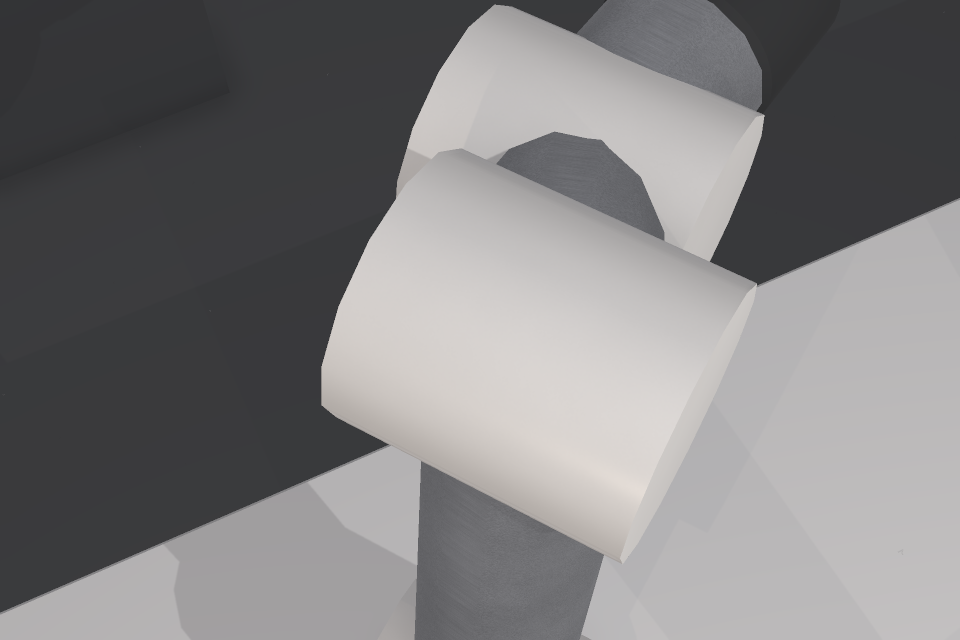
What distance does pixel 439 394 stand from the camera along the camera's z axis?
42.1 centimetres

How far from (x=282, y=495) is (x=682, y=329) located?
542 millimetres

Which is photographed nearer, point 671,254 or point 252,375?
point 671,254

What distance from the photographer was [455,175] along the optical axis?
43.7 cm

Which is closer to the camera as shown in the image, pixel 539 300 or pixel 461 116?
pixel 539 300

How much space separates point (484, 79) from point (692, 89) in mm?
71

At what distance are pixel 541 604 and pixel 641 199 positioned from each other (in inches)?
6.07

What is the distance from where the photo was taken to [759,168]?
1.795m

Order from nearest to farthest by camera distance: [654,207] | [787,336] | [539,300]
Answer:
[539,300], [654,207], [787,336]

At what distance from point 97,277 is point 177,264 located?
0.306ft

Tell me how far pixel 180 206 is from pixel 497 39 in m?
1.329

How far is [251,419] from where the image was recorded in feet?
5.460

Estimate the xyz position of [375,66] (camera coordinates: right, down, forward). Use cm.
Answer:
(-13.0, -31.6, 186.9)

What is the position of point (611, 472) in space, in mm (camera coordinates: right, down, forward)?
(36, 41, 408)

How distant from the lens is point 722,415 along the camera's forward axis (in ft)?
3.046

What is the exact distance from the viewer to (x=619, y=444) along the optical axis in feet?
1.324

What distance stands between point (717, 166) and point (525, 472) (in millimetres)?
129

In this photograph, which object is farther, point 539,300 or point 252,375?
point 252,375

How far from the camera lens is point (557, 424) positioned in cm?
40.9

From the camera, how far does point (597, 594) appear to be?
0.880 m

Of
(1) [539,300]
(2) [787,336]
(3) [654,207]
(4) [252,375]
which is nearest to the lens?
(1) [539,300]

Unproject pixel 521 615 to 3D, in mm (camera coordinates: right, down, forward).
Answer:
(15, 106, 539)

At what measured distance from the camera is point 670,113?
494mm
